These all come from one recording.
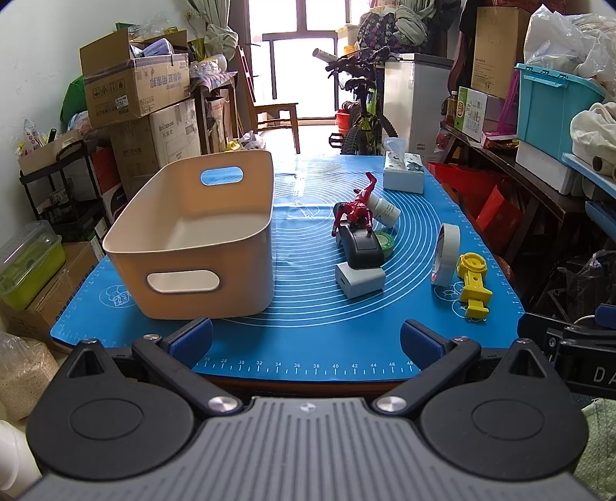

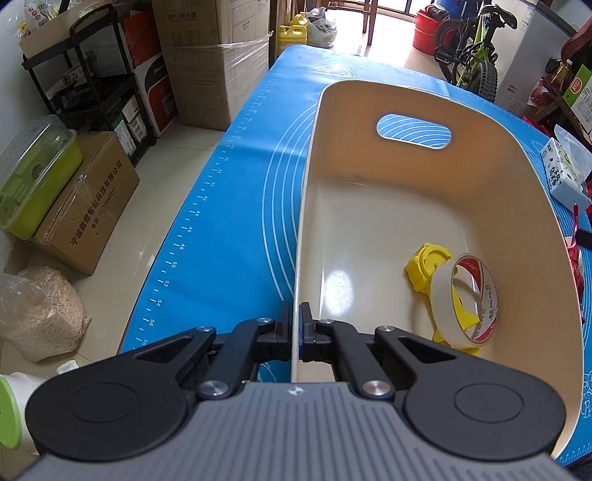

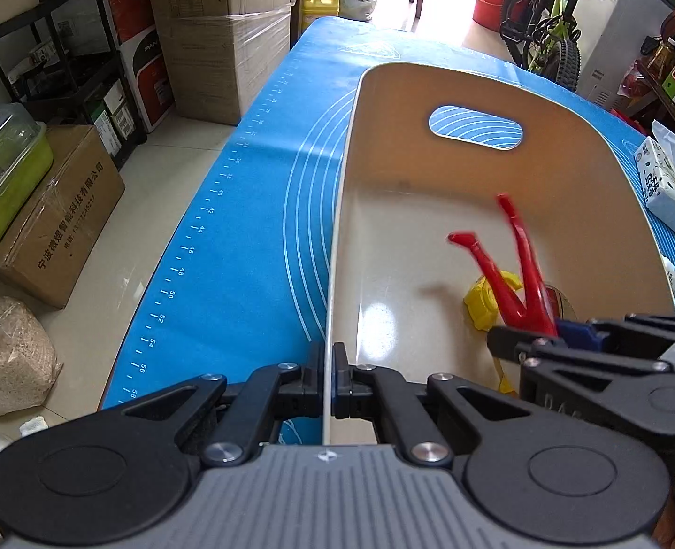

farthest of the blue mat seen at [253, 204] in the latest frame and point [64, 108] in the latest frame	point [64, 108] in the latest frame
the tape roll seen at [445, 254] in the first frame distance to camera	31.8 centimeters
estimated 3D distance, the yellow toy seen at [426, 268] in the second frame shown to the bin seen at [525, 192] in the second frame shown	12.3 centimeters
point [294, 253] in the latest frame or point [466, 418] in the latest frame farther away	point [294, 253] in the latest frame
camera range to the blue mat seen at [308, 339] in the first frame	30.9 centimeters
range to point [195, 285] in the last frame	24.6 centimeters
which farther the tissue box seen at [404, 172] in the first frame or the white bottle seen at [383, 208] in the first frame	the tissue box
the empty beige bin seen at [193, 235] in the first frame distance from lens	48.1 centimeters
